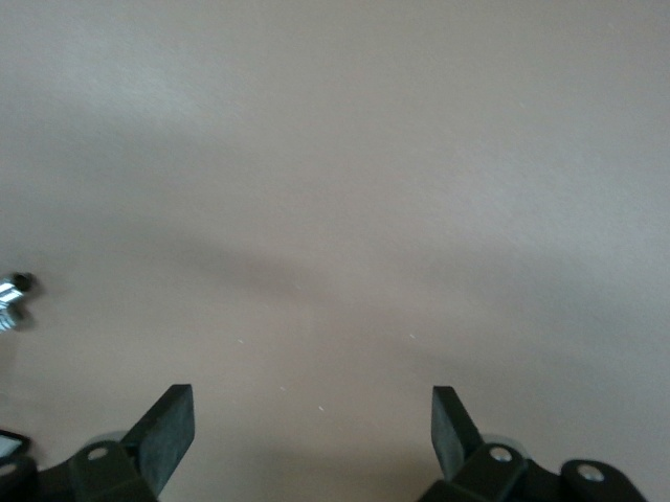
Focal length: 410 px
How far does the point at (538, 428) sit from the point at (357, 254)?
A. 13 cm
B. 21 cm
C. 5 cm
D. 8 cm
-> B.
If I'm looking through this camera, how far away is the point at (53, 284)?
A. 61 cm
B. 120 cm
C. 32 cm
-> C.
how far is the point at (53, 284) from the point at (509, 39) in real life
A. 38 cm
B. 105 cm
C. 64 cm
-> A.
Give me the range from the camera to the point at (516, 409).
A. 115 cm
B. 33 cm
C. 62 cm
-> B.
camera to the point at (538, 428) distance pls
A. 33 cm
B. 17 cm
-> A.
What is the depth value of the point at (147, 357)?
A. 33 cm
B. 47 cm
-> A.
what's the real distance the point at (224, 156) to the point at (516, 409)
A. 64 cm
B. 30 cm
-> B.
